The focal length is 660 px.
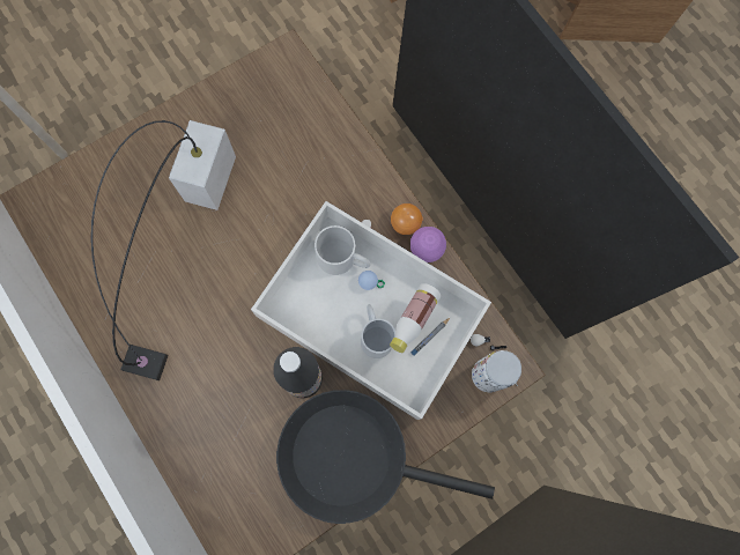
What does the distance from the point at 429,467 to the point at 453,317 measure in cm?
78.4

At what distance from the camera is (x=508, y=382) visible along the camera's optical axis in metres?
1.166

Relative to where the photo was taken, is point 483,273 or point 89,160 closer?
point 89,160

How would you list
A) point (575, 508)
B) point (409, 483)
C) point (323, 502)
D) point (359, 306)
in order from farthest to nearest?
point (409, 483) → point (575, 508) → point (359, 306) → point (323, 502)

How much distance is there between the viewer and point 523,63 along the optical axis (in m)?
1.378

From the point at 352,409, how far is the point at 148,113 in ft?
2.516

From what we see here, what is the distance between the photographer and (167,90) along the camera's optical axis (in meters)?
2.211

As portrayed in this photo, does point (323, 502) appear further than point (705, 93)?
No

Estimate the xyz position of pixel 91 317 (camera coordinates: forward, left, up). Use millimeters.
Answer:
(1311, 554, -79)

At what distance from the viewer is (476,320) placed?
1.257 m

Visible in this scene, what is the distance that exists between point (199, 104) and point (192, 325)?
1.591 ft

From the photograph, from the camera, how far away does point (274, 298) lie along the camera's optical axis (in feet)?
4.357

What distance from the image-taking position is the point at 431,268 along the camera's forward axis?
4.195 ft

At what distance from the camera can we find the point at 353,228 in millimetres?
1339

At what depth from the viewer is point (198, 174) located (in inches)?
49.16

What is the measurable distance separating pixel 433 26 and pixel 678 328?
1.214m

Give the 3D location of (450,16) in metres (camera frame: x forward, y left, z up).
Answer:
(1.536, -0.188, 0.609)
